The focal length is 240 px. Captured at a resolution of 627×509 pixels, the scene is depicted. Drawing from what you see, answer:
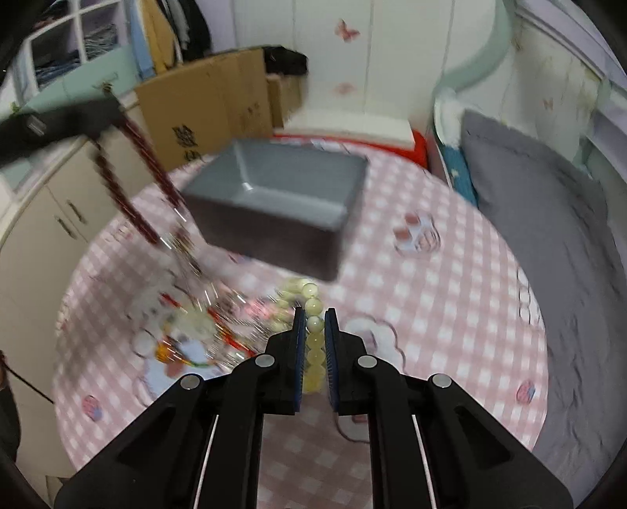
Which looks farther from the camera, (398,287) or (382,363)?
(398,287)

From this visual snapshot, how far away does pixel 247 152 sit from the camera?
0.773 feet

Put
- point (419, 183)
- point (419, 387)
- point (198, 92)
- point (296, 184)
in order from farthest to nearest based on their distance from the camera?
point (198, 92)
point (419, 183)
point (296, 184)
point (419, 387)

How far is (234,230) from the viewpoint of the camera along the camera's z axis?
188 mm

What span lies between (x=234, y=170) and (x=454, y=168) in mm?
884

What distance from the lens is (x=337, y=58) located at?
95.4 centimetres

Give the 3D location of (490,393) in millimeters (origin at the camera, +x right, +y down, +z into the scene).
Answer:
(142, 111, 131)

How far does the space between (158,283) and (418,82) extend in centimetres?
138.6

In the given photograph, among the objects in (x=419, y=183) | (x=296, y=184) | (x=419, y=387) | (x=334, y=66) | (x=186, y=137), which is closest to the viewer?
(x=419, y=387)

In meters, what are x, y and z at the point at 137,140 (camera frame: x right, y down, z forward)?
(-0.073, -0.048, 0.074)

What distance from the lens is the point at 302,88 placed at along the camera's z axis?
113.7cm

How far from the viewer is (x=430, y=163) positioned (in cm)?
103.6

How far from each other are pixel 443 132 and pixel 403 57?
1.492 ft

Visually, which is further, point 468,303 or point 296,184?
point 296,184

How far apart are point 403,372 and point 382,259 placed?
101 millimetres

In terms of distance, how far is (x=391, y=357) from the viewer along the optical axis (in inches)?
6.29

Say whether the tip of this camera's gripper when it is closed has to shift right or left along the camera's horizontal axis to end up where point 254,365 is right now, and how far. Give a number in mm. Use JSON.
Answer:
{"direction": "left", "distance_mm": 21}

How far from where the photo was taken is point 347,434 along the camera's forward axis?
12.8 cm

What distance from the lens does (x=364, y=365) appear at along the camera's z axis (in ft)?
0.25

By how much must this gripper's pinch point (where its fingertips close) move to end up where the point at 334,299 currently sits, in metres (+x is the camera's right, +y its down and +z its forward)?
(0.017, -0.001, 0.061)

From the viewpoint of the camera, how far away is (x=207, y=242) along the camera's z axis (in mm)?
228

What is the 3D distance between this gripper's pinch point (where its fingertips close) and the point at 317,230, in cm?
5.7

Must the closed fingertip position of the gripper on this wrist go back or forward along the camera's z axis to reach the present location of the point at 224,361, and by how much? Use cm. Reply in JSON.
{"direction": "forward", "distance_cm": 3.1}

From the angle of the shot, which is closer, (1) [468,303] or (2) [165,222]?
(1) [468,303]

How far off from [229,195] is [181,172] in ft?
0.46

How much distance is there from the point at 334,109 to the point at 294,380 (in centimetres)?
144.2

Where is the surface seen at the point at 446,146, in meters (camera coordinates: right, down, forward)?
(0.601, -0.489, 0.886)
